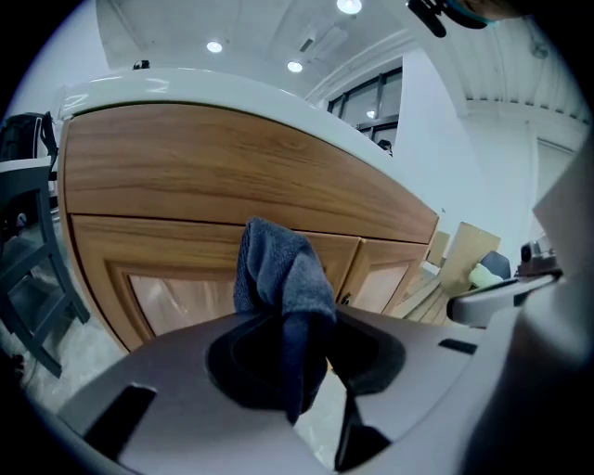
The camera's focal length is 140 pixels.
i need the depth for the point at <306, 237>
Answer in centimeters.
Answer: 11.7 cm or so.
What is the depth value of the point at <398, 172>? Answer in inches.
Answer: About 5.5 in from the camera.
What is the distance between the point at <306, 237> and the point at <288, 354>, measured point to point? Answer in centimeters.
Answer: 8.5 cm
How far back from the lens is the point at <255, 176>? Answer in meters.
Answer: I'd say 0.084 m.
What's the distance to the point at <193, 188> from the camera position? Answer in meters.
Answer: Close to 0.071 m.
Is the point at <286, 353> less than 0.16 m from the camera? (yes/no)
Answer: Yes.
